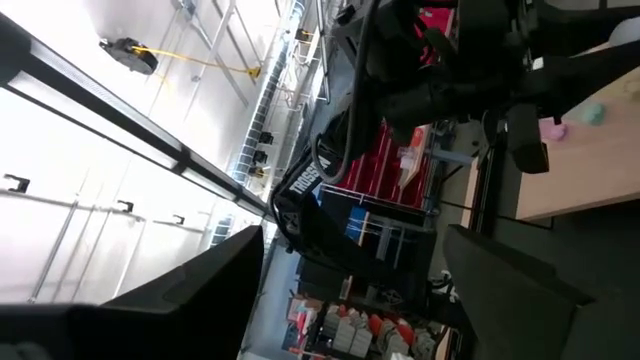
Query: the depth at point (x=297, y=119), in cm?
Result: 509 cm.
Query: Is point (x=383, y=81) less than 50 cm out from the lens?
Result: Yes.
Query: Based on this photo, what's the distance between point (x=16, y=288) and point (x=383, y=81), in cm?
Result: 281 cm.
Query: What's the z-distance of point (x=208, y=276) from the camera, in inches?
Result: 3 in.
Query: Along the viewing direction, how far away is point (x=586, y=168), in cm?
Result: 34 cm.
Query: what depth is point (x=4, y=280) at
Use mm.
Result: 1999 mm.
